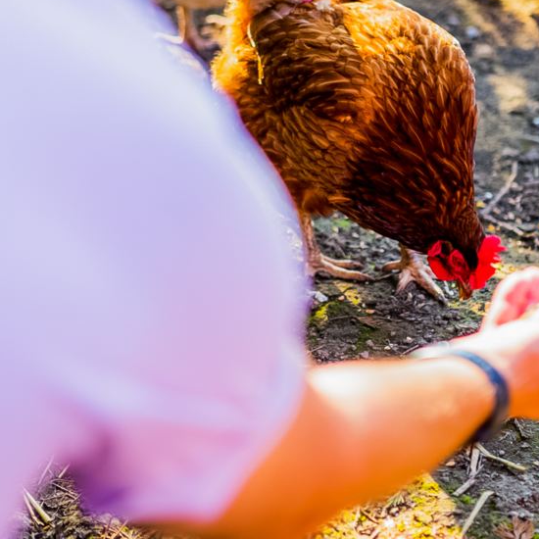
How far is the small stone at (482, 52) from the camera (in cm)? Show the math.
Edge pixels: (472, 51), (495, 51)
Actual span ≈ 12.7 cm
Span in the image = 495 − 472 = 23 px
Focal length ≈ 840 px
Distance = focal length × actual span / span in the image = 840 × 12.7 / 23 = 463.8 cm
